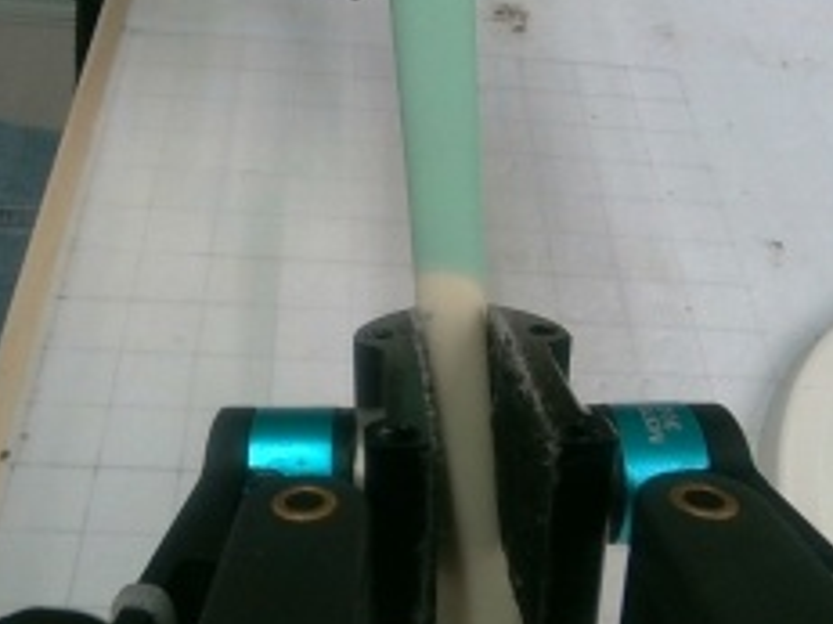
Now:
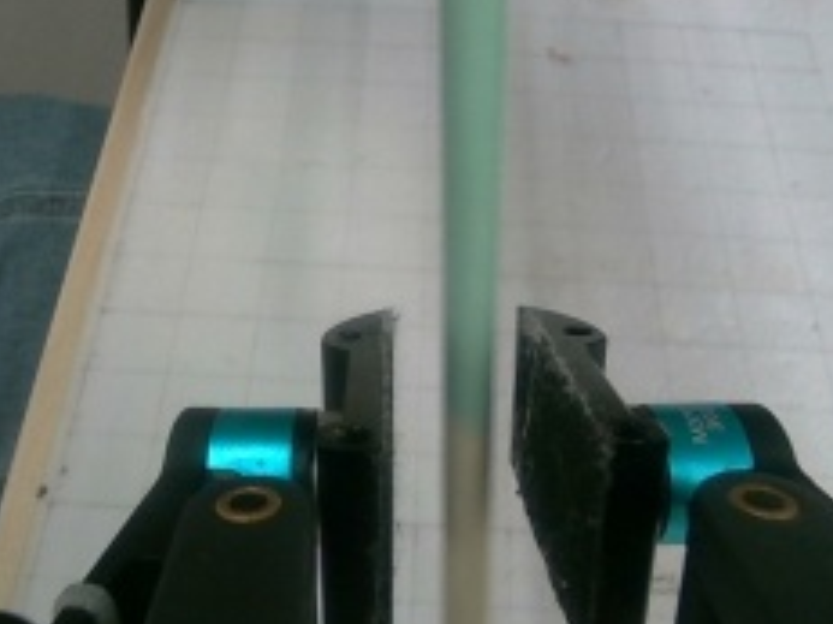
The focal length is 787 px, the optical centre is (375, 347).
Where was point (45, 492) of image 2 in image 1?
[6, 455]
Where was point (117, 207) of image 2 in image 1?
[71, 208]
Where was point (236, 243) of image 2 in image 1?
[182, 239]
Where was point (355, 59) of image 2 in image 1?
[288, 84]
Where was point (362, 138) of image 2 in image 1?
[296, 151]
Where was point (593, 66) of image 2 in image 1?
[498, 94]
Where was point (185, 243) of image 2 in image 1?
[136, 239]
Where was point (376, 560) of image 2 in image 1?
on the gripper
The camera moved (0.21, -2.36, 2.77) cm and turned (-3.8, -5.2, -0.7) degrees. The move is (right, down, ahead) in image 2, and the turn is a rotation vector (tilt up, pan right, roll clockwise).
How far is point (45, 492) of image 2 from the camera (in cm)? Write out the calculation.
In image 1: (6, 455)
Lens distortion: small
With the camera's turn undone = (6, 455) rotated by (3.8, 5.2, 0.7) degrees = (91, 395)
Shift in y = 395 - 492 = -97 px
Pixels from centre = 395 - 347 = 48 px
Depth = (focal length * move down - pixels from centre * move ahead) / shift = (787 * (-2.36) - 48 * 2.77) / (-97) = (-1857.32 - 132.96) / (-97) = -1990.28 / (-97) = 20.5 cm
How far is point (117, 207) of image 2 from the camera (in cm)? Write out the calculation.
In image 1: (71, 208)
Lens distortion: small
With the camera's turn undone = (71, 208) rotated by (3.8, 5.2, 0.7) degrees = (149, 155)
Shift in y = 155 - 207 = -52 px
Pixels from centre = 155 - 347 = -192 px
Depth = (focal length * move down - pixels from centre * move ahead) / shift = (787 * (-2.36) - (-192) * 2.77) / (-52) = (-1857.32 - (-531.84)) / (-52) = -1325.48 / (-52) = 25.5 cm
